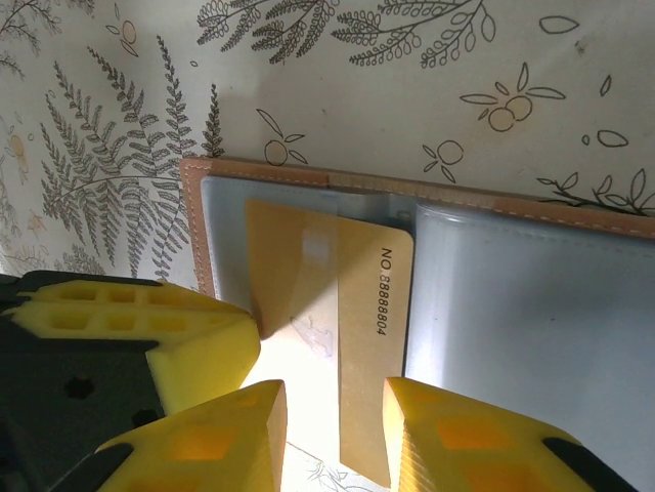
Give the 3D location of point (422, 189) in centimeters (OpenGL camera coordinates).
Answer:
(2.2, 1.4, -9.8)

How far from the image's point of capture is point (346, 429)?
0.428ft

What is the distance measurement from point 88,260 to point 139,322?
128mm

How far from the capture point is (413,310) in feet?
0.333

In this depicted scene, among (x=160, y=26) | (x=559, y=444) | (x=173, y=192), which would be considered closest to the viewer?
(x=559, y=444)

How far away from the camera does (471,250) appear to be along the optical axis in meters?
0.088

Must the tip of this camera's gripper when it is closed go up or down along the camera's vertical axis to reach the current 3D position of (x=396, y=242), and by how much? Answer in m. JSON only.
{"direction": "up", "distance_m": 0.036}

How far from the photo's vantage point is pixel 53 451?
0.092 m

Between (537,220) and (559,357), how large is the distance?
0.030m

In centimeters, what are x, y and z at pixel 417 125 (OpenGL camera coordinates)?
(2.0, 2.8, -9.4)

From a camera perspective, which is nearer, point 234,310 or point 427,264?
point 427,264

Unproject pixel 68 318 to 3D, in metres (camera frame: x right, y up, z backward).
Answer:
(-0.069, -0.019, -0.104)

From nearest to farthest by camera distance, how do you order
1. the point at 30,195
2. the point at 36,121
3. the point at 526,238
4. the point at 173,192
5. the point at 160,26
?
the point at 526,238 → the point at 160,26 → the point at 173,192 → the point at 36,121 → the point at 30,195

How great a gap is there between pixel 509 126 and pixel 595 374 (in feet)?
0.179

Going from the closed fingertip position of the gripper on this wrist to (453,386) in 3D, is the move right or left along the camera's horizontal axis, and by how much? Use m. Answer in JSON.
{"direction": "right", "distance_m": 0.030}

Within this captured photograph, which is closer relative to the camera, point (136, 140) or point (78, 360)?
point (78, 360)

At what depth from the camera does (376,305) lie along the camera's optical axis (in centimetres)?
10.7

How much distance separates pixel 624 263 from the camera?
2.91 inches

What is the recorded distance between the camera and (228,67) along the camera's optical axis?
0.119m

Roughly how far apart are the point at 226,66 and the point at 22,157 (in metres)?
0.167

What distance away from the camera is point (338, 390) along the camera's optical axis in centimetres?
12.6

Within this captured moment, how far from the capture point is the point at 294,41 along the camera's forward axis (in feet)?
0.343

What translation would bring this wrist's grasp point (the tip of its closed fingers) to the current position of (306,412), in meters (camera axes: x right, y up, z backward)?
(-0.010, -0.023, -0.046)

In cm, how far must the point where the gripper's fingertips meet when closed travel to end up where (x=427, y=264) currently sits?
3.8

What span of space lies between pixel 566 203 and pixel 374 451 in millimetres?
93

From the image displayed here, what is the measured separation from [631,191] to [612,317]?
25 millimetres

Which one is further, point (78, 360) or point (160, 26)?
point (160, 26)
